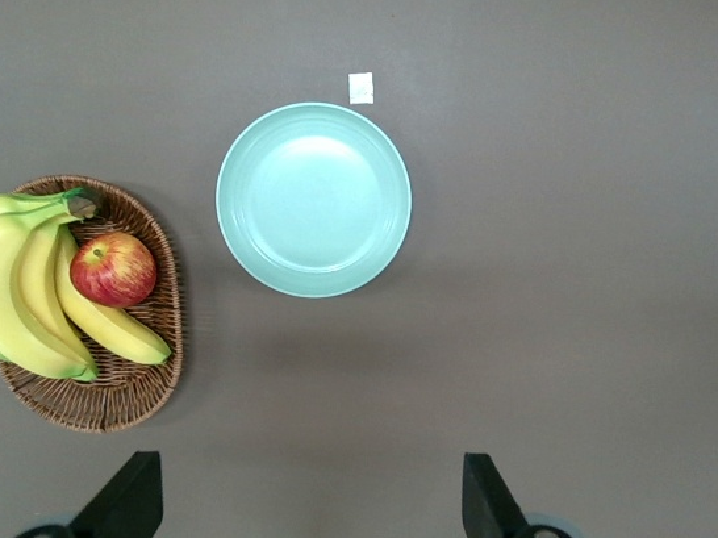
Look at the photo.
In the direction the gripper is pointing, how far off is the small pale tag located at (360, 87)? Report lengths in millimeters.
374

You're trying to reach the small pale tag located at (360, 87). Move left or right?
right

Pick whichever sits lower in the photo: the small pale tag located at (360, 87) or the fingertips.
the fingertips

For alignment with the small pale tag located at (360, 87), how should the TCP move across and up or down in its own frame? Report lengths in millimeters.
25 right, then 218 up

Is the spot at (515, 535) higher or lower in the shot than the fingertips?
lower

